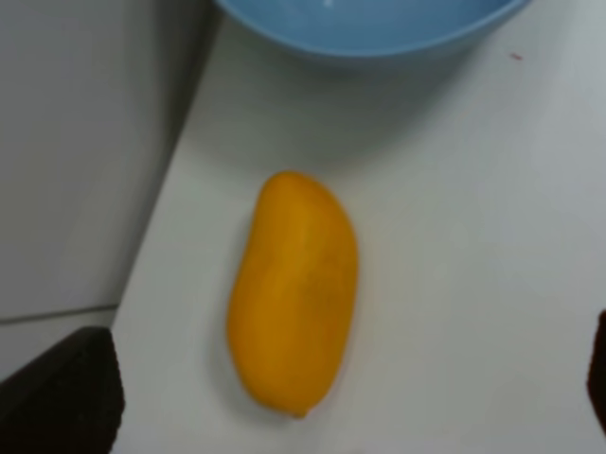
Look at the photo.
depth of the mango @ x=294, y=293
a: 415 mm
b: 266 mm
Answer:
b
What's the camera's distance to the surface at x=441, y=100?
a: 149 mm
b: 284 mm
Answer:
b
How far away does the surface at x=397, y=406 sit from the point where this was shot?
a: 266 mm
b: 550 mm
Answer:
a
Between the surface at x=260, y=169 and the surface at x=430, y=90, what's the distance?
a: 95 mm
b: 45 mm
c: 200 mm
d: 22 mm
Answer:
a
The surface at x=260, y=169 nearer to the lens than the surface at x=544, y=179?
a: No
b: Yes
Answer:
a
What's the camera's distance to the surface at x=390, y=432?
a: 266 mm
b: 480 mm
Answer:
a
